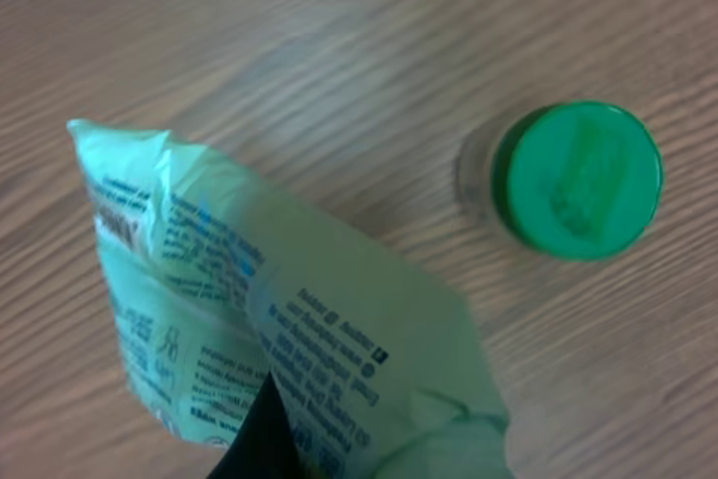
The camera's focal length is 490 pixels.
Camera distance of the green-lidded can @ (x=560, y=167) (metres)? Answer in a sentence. Looking through the camera, the green-lidded can @ (x=560, y=167) is about 0.195 m away.
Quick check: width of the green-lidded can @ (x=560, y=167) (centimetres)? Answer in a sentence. Width-wise, the green-lidded can @ (x=560, y=167) comes in at 6.1 cm.
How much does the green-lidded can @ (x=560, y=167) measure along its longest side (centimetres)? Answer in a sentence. Judging from the image, the green-lidded can @ (x=560, y=167) is about 10.5 cm long.
